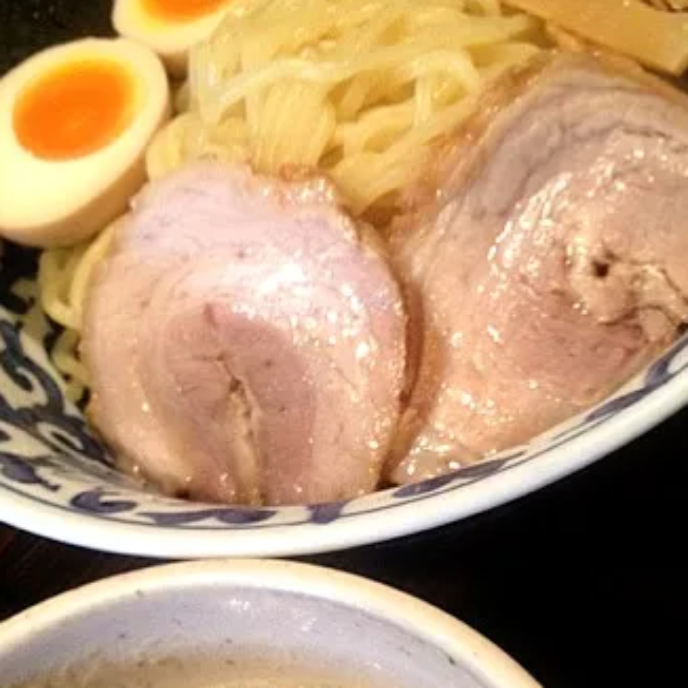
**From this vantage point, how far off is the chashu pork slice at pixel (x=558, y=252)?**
42.5 centimetres

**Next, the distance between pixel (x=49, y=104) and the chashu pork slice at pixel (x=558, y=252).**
13.1 centimetres

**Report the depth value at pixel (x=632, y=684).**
38.6 centimetres

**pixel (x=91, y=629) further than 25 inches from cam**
No

